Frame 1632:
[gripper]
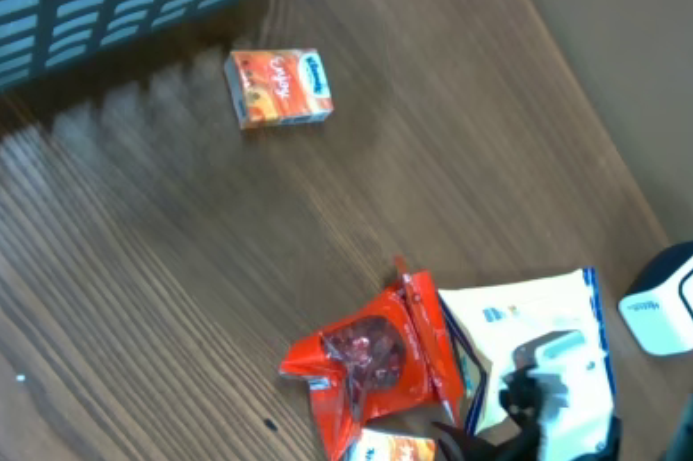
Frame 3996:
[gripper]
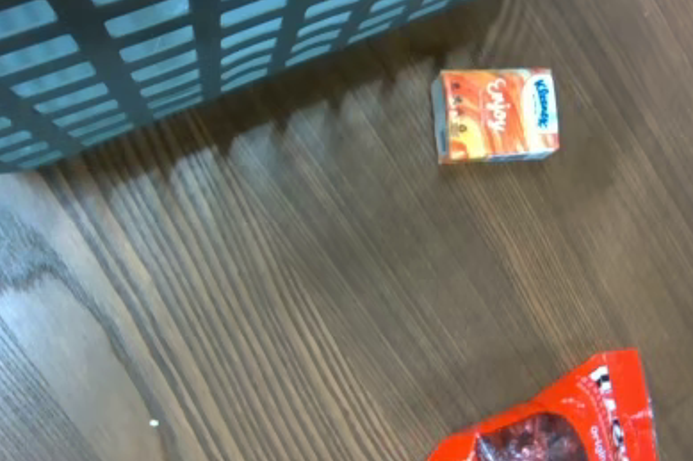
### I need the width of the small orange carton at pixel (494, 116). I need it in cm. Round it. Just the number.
5

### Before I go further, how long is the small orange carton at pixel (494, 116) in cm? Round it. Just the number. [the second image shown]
8

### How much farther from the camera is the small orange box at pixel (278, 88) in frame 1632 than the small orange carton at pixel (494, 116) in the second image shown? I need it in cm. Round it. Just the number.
8

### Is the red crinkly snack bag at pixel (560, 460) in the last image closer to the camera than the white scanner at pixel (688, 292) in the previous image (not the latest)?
yes

